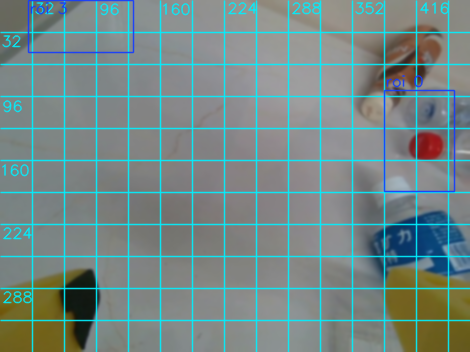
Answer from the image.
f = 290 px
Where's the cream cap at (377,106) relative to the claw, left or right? Right
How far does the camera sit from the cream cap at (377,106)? 33.5 centimeters
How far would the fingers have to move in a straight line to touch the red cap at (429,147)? 29.1 centimeters
